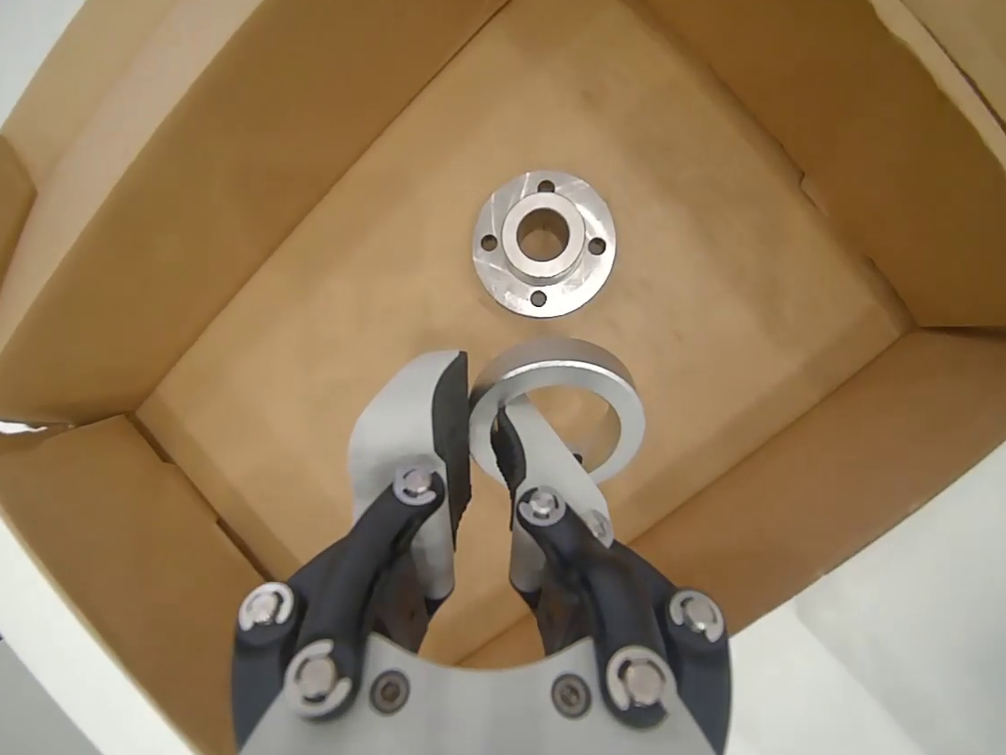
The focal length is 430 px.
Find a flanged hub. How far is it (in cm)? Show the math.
Position in the image: (570, 269)
Edges: (481, 280), (608, 208)
Size in the image = sqrt((608 - 481)^2 + (280 - 208)^2) = 146 px
Physical size ≈ 5.6 cm
Distance from the camera = focal length * physical size / size in the image = 430 * 5.6 / 146 = 16.5 cm
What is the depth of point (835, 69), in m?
0.112
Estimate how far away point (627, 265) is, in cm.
16.8
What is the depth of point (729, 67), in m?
0.144
